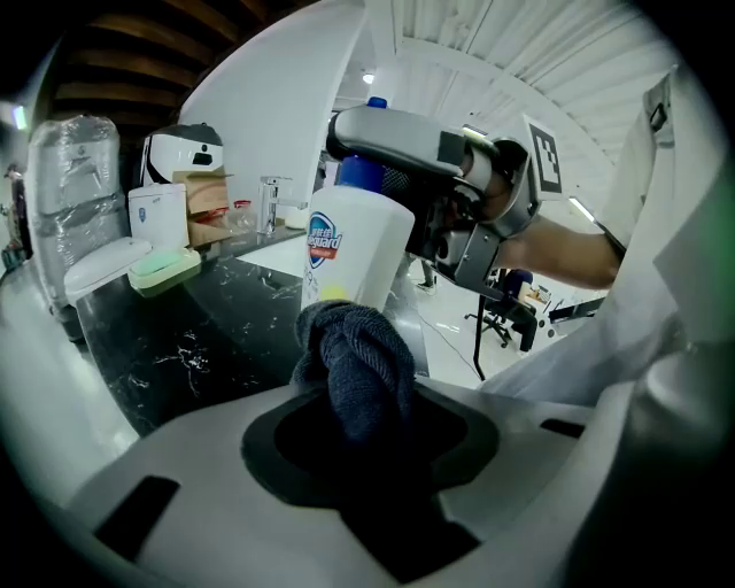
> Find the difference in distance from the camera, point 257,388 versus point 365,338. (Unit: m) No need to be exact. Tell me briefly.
Point 257,388 is 0.03 metres farther back.
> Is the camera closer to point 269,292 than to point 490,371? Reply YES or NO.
YES.
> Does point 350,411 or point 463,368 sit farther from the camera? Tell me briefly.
That's point 463,368.
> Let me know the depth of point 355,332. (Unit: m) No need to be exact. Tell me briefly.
The camera is 0.09 metres from point 355,332.
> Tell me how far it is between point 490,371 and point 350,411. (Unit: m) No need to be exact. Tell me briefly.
My estimate is 1.95 metres.
